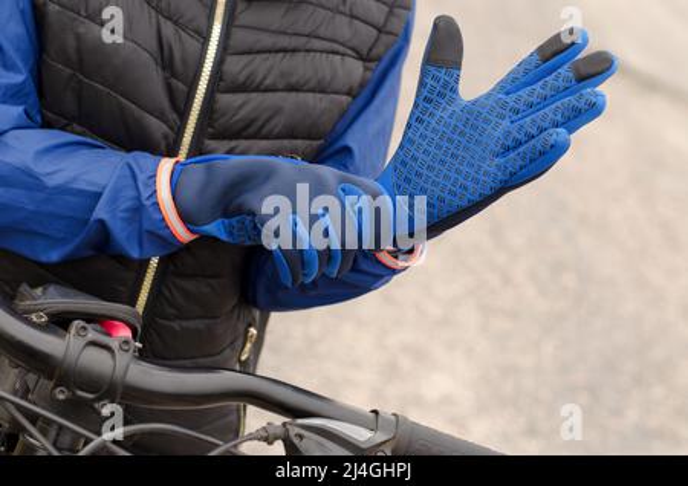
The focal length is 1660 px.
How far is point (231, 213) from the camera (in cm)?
140.9
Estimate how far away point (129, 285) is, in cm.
154.5
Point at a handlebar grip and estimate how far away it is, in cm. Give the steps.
Pixel: (431, 442)
Opposite edges: (396, 436), (499, 454)
Size in pixels = sqrt((499 - 396)^2 + (454 - 436)^2) = 105 px
True size: about 7.9 cm
Depth = focal length * true size / size in pixels = 1660 * 7.9 / 105 = 124.9 cm
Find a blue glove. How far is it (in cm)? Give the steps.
Pixel: (491, 127)
Opposite edges: (387, 191), (607, 54)
Size in pixels = sqrt((607 - 387)^2 + (191 - 54)^2) = 259 px
True size: about 22.9 cm
Depth = focal length * true size / size in pixels = 1660 * 22.9 / 259 = 146.8 cm
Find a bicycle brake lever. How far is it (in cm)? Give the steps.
Pixel: (340, 437)
Opposite edges: (283, 439), (393, 436)
Size in pixels = sqrt((393 - 283)^2 + (439 - 436)^2) = 110 px
True size: about 8.1 cm
Depth = focal length * true size / size in pixels = 1660 * 8.1 / 110 = 122.2 cm
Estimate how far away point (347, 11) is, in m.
1.555
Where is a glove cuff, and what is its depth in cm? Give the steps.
Pixel: (170, 202)
Opposite edges: (161, 161), (182, 243)
Size in pixels = sqrt((182 - 161)^2 + (243 - 161)^2) = 85 px
True size: about 7.3 cm
Depth = focal length * true size / size in pixels = 1660 * 7.3 / 85 = 142.6 cm
